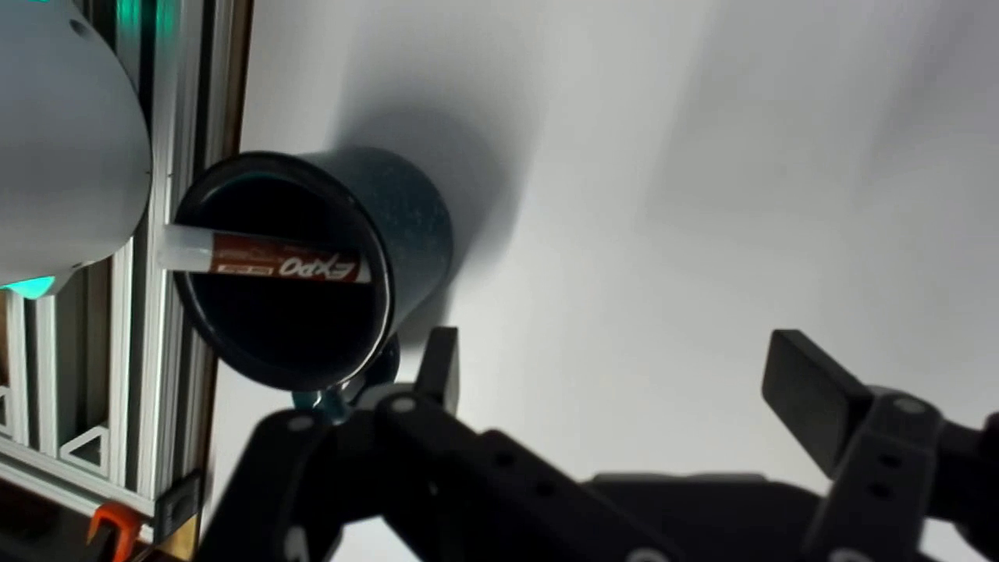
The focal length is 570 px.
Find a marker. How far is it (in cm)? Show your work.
Location: (289, 255)
Endpoints: (262, 276), (267, 237)
Span in pixels = √((267 - 262)² + (276 - 237)²) = 39 px
Physical span ≈ 1.7 cm
Depth = focal length · physical span / span in pixels = 570 · 1.7 / 39 = 24.8 cm
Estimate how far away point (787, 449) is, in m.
0.302
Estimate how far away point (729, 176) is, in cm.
27.1
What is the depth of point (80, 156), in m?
0.263
